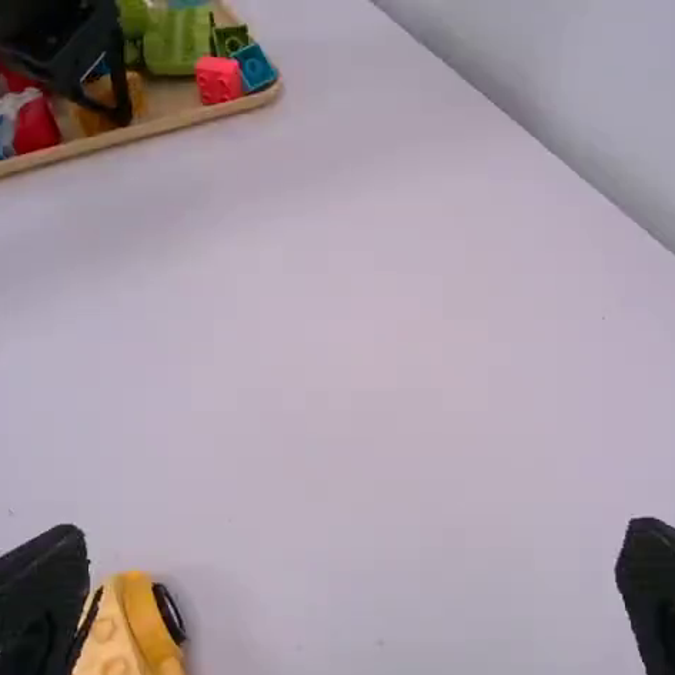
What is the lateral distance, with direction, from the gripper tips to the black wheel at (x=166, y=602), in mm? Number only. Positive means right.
-81
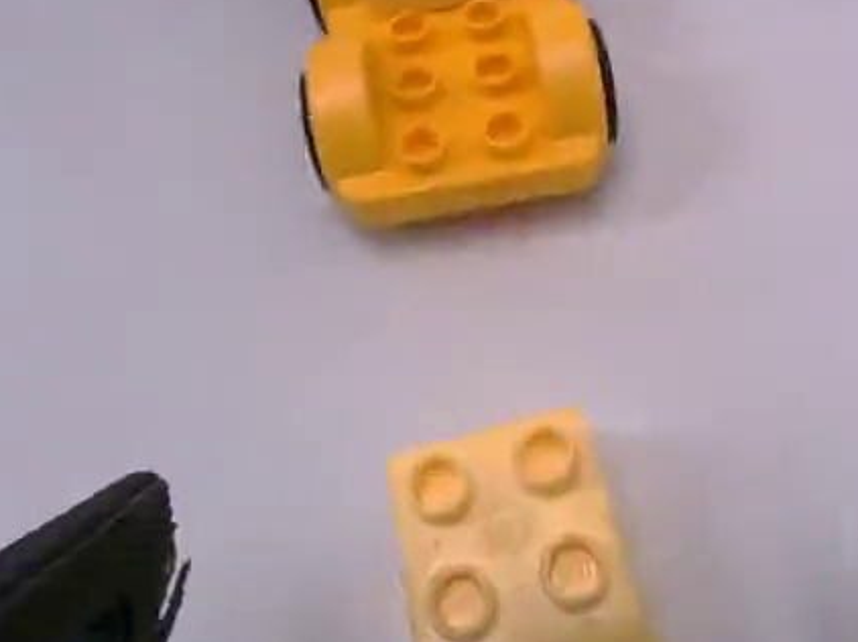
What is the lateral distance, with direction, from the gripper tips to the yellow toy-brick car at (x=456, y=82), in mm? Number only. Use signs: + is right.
-14
